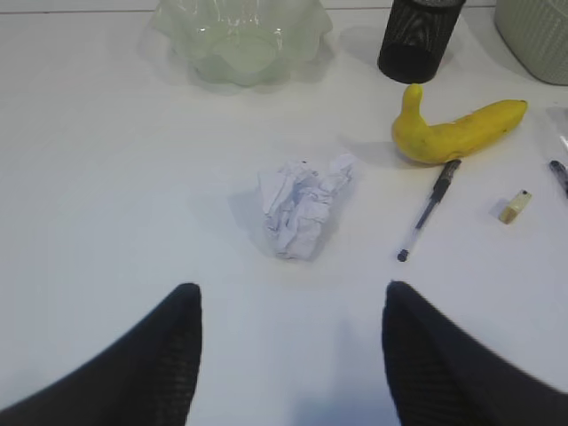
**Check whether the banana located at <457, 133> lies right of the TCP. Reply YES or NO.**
YES.

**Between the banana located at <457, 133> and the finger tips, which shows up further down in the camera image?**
The finger tips.

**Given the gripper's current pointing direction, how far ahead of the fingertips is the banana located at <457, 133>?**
0.358 m.

